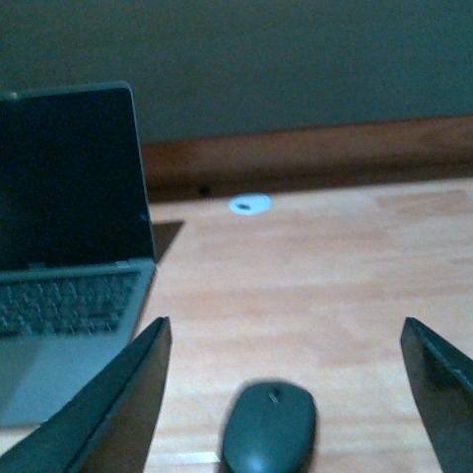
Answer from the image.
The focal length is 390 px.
Q: From the camera's view, can you rule out the mouse being to the left of the grey laptop?
A: yes
Q: Which side of the gripper, from the camera's view, would a correct description put the grey laptop on, right or left?
A: left
Q: If the mouse and the grey laptop were towed in a line straight toward the camera, would the mouse be in front?
A: yes
Q: In image coordinates where y increases downward, which object has the smaller y value: the mouse or the grey laptop?
A: the grey laptop
Q: If detections are sorted by top-left-origin y in descending order, which comes first, the mouse or the grey laptop?
A: the mouse
